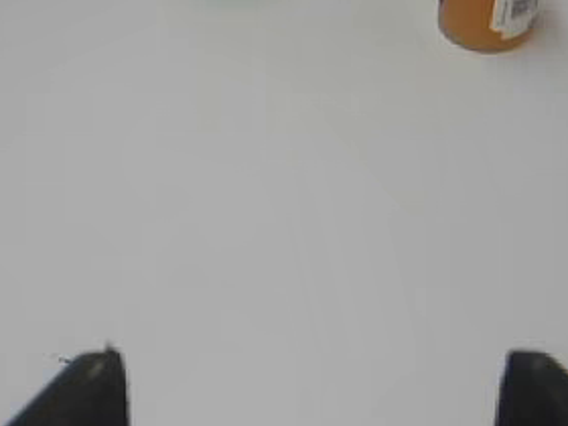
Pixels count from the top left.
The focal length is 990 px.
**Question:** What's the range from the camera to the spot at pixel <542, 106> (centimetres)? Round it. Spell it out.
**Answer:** Forty-nine centimetres

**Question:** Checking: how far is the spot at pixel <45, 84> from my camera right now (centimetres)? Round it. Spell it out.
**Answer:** Forty-nine centimetres

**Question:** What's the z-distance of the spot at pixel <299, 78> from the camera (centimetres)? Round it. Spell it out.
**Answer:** Fifty centimetres

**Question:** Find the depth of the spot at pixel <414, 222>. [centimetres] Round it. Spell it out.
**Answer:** Forty-four centimetres

